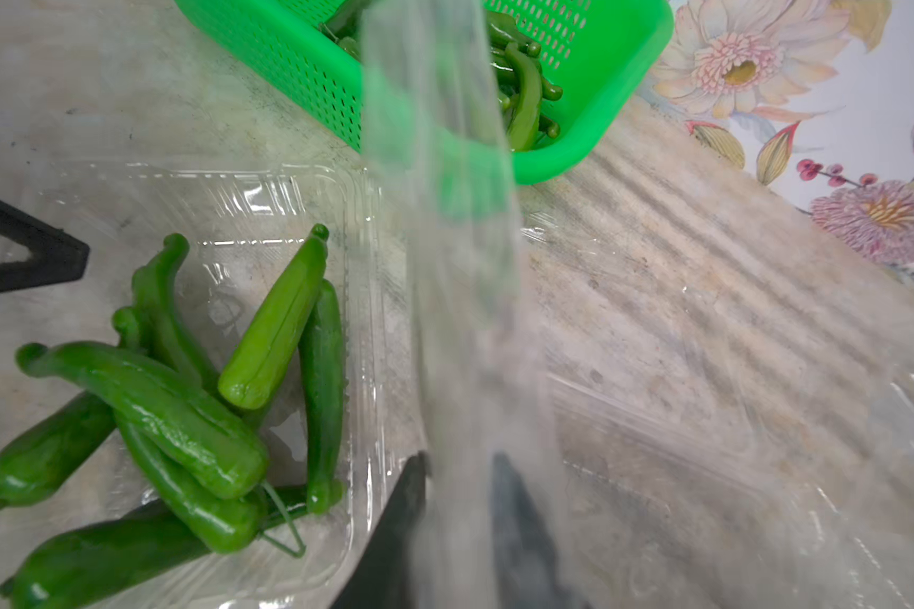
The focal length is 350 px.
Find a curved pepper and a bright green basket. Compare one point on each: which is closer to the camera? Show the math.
Curved pepper: at (193, 427), depth ≈ 12.1 cm
Bright green basket: at (602, 22), depth ≈ 29.8 cm
Compare the depths: 12.1 < 29.8
Closer: curved pepper
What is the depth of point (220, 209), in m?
0.230
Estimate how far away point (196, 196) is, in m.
0.230
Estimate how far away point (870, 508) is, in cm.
24.0
